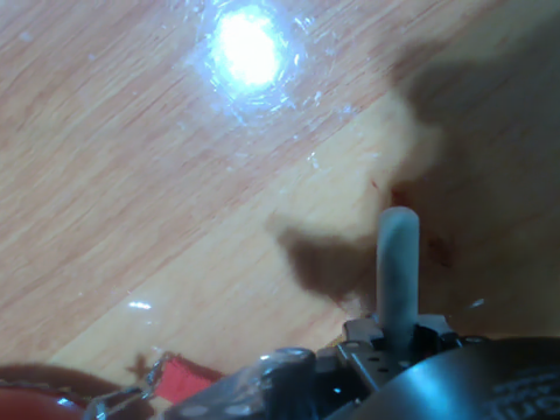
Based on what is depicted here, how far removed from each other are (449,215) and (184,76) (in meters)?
0.14

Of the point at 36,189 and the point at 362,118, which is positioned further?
the point at 36,189

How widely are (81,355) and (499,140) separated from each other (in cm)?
24.8

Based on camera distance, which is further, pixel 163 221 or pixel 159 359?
pixel 159 359

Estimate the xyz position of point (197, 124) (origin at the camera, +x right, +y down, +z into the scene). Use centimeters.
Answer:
(-3.9, -4.1, 25.6)

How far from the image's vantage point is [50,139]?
26.4 cm

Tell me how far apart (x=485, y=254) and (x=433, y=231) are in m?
0.03

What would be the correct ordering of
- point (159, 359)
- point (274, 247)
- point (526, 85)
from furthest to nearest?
point (159, 359)
point (274, 247)
point (526, 85)

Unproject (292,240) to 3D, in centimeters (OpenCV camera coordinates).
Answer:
(0.6, 1.6, 27.0)

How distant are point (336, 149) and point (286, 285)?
0.08 meters

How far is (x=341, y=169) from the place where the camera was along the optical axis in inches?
10.11

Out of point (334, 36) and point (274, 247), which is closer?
point (334, 36)

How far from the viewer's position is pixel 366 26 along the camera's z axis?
0.24 m

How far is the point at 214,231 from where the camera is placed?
27.1cm

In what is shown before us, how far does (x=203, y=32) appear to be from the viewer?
24.4 cm

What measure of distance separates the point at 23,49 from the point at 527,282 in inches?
10.65

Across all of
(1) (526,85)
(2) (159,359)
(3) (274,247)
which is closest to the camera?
(1) (526,85)

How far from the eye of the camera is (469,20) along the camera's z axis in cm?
23.3

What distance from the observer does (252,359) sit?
0.29 meters

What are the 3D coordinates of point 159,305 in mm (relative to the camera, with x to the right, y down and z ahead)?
(-65, 51, 286)

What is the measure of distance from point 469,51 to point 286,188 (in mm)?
106

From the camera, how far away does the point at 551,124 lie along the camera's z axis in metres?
0.24

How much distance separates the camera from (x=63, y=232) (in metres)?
0.28
